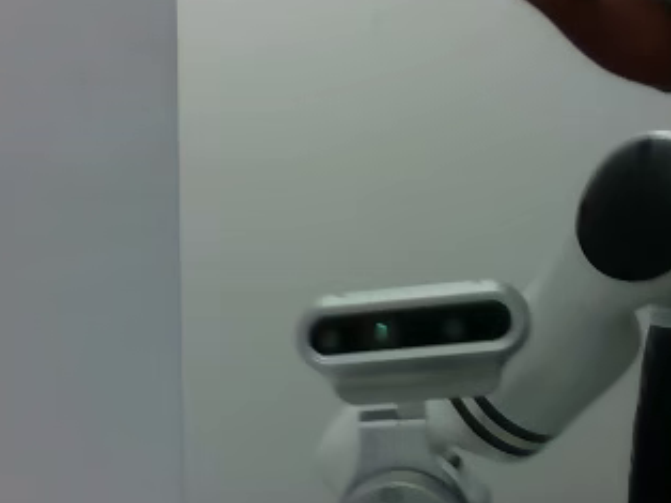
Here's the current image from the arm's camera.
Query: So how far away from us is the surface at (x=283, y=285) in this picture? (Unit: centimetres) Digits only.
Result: 203.7
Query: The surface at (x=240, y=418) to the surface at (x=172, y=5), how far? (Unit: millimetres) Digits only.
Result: 1234
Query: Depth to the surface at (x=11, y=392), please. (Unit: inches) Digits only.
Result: 32.8
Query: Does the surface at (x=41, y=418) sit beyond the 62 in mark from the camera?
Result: No
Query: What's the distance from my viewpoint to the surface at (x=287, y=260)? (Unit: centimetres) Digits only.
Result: 204.1
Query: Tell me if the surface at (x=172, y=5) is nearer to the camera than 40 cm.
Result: No
